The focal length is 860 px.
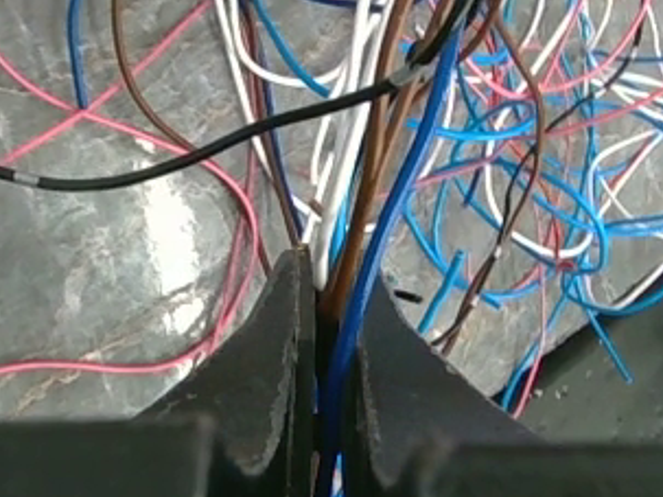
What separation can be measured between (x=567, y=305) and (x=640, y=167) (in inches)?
3.58

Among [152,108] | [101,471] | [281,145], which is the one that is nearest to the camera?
[101,471]

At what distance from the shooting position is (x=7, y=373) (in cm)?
17.0

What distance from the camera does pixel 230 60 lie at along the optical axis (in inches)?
8.16

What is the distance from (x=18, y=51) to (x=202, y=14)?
0.160 feet

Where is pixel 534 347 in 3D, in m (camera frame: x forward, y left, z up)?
(0.316, -0.074, -0.035)

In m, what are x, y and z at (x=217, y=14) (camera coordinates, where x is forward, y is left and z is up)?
(0.204, 0.028, 0.057)

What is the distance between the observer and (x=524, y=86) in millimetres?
304

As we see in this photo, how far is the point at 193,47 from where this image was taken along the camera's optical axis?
19.9 centimetres

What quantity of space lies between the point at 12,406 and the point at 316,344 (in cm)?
9.3

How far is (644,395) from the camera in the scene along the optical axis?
0.39 metres

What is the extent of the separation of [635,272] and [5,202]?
297 mm

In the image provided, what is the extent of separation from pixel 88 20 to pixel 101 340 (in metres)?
0.07

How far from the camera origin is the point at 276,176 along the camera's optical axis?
22.0 cm

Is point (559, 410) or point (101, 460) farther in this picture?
point (559, 410)

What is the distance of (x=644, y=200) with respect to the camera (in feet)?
1.28

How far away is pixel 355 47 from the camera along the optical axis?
9.13 inches

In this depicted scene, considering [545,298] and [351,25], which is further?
[545,298]

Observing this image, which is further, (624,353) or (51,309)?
(624,353)

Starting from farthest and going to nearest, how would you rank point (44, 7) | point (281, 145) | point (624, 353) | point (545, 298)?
point (624, 353) > point (545, 298) > point (281, 145) > point (44, 7)

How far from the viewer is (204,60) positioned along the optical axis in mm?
202

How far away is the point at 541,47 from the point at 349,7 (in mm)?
111

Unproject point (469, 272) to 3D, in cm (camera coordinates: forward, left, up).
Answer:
(28.6, -4.6, -0.8)
